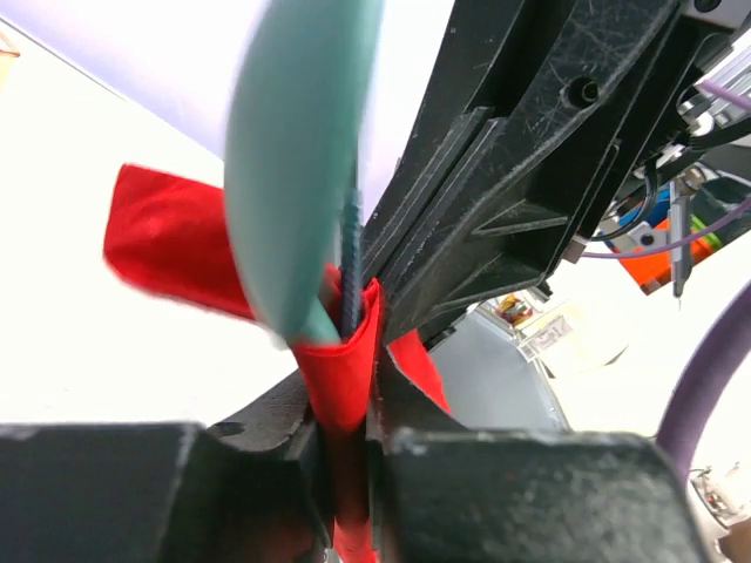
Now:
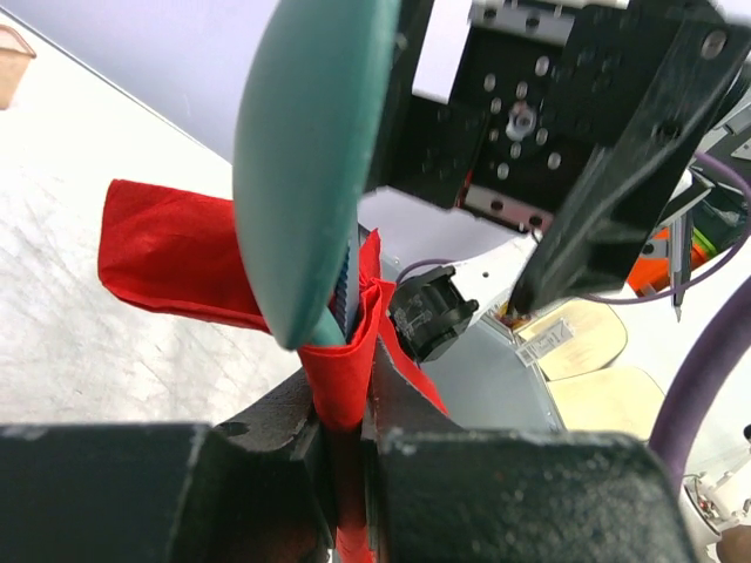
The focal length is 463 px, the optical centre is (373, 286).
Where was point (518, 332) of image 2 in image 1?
[519, 328]
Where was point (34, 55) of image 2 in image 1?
[18, 54]
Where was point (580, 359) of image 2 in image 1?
[584, 354]
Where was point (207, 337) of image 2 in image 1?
[197, 334]
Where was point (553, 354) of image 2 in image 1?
[555, 349]
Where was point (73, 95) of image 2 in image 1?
[60, 94]
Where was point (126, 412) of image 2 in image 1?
[112, 411]
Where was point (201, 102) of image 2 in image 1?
[192, 100]
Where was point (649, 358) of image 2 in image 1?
[654, 352]
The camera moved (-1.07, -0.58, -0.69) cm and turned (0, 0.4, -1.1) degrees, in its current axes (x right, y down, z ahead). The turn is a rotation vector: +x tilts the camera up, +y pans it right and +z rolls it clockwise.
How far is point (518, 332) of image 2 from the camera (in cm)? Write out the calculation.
Same point in image 1: (519, 328)
Lens distortion: small
Corrected for the turn = (519, 328) rotated by (0, -0.4, 1.1) degrees = (515, 331)
Disparity in x = 515 - 518 = -3 px, too small to triangulate
Depth: about 110.6 cm
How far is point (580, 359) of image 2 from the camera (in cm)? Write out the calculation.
Same point in image 1: (584, 354)
Lens distortion: small
Corrected for the turn = (584, 354) rotated by (0, -0.4, 1.1) degrees = (579, 358)
Disparity in x = 579 - 580 = -1 px, too small to triangulate
Depth: about 247.0 cm
